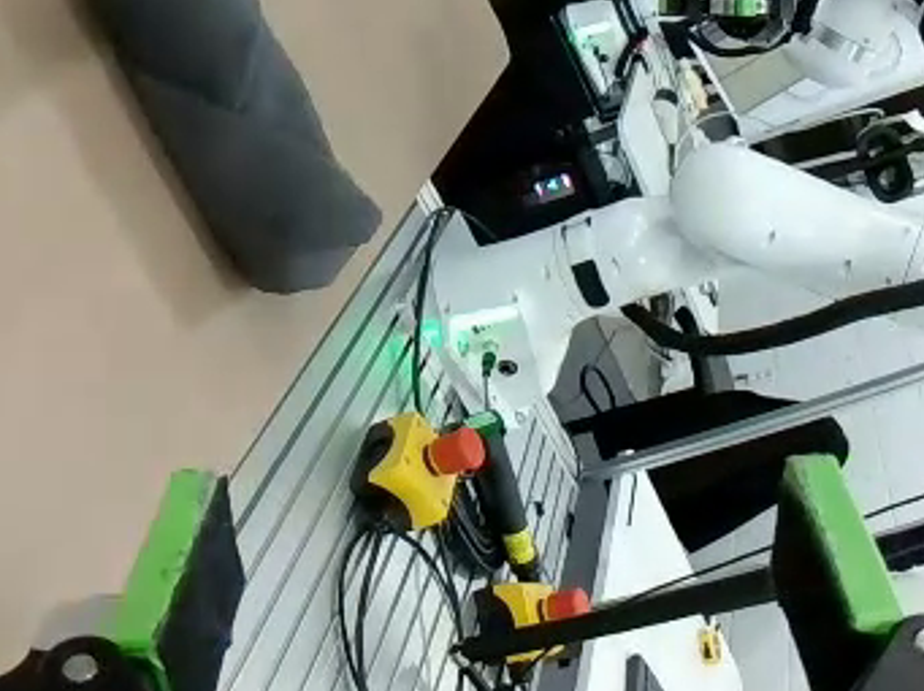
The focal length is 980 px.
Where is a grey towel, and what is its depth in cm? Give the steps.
Pixel: (231, 93)
Endpoints: (159, 144), (294, 68)
Size in the image = √((294 − 159)² + (144 − 68)²) = 155 px
True size ≈ 8.1 cm
Depth = focal length × true size ÷ size in the image = 980 × 8.1 ÷ 155 = 51.2 cm
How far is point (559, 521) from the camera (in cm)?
117.1
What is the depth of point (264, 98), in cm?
49.0
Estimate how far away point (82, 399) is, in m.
0.398
